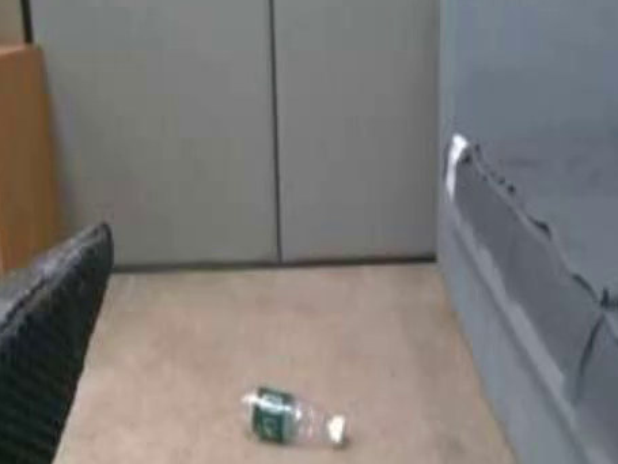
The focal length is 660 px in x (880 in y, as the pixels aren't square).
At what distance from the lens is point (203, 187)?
1547mm

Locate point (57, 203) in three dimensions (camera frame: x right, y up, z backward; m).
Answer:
(-0.566, 0.049, -1.527)

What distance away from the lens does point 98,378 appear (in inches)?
46.69

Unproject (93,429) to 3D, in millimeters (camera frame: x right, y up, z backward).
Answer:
(-337, -231, -1056)

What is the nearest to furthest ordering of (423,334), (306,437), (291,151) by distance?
1. (306,437)
2. (423,334)
3. (291,151)

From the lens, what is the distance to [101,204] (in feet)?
5.121

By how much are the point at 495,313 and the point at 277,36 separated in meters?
0.720

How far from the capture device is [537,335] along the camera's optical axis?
77.5 cm

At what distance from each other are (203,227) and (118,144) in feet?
0.769

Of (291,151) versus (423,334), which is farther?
(291,151)

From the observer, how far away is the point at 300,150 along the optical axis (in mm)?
1523

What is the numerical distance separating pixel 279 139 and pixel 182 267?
326 mm

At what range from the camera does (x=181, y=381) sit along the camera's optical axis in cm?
116.6

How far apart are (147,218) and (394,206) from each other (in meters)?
0.576

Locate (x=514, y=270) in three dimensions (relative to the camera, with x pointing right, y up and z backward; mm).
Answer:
(272, -37, -864)

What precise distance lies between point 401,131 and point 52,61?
0.778 m

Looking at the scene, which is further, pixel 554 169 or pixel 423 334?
pixel 423 334

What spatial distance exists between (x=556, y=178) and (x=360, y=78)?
1.986 ft

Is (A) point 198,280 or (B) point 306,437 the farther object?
(A) point 198,280

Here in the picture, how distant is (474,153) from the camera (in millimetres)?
1091

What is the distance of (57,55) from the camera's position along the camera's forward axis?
147.4 cm

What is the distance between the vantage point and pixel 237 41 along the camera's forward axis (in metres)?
1.473

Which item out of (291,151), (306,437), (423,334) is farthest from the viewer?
(291,151)
